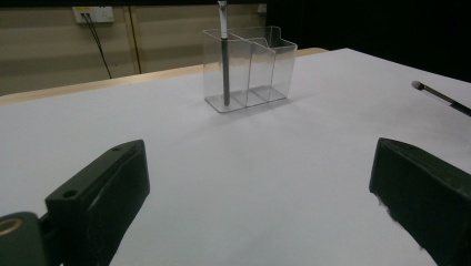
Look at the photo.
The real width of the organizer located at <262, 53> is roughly 0.132 metres.
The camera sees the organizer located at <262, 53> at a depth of 0.318 metres.
